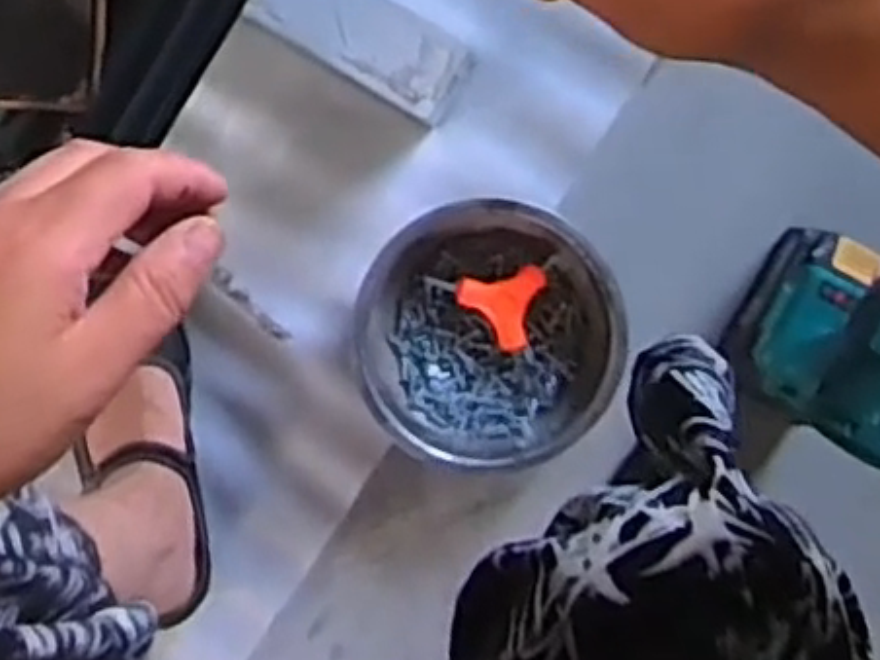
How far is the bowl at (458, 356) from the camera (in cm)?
87.3
